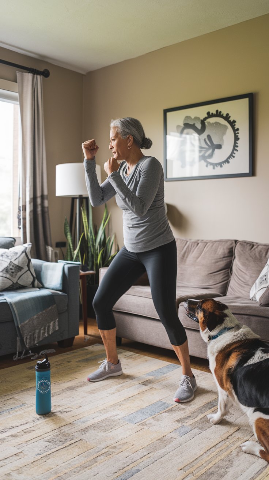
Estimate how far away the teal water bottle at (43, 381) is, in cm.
203.1
